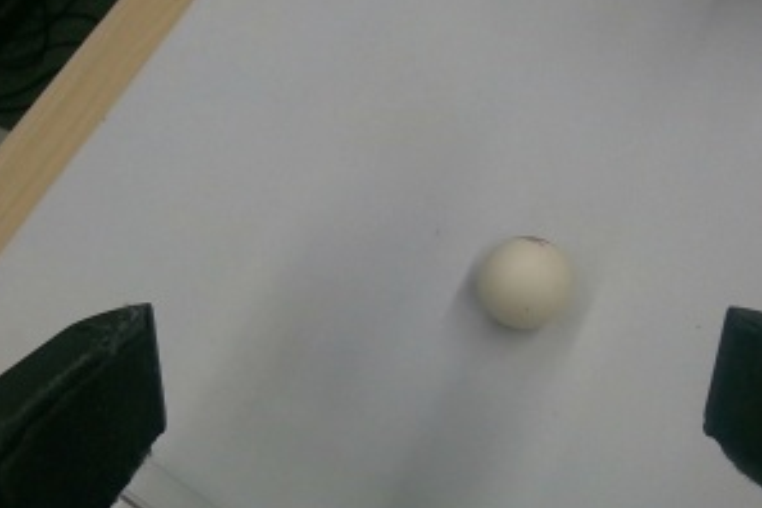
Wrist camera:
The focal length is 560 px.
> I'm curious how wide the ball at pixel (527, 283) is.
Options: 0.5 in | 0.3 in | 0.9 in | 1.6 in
1.6 in
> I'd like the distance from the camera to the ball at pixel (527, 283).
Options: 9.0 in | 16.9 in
9.0 in
